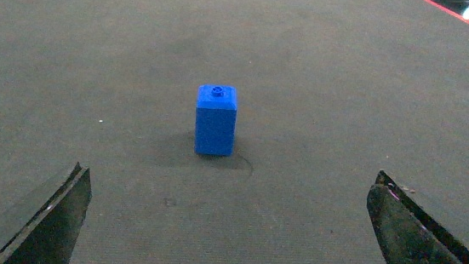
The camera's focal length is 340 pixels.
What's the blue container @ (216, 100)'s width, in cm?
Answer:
About 4.4 cm.
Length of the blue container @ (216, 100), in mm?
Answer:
About 82 mm.
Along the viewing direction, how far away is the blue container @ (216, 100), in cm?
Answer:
About 38.4 cm.
